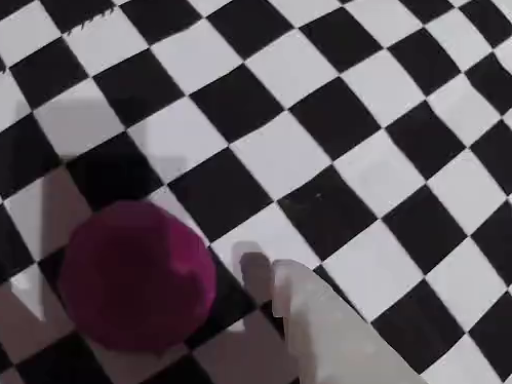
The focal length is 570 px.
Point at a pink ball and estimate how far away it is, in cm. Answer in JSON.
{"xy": [136, 281], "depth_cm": 10.8}
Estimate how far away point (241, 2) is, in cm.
17.3
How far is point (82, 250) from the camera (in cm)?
11.1
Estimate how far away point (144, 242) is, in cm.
11.0
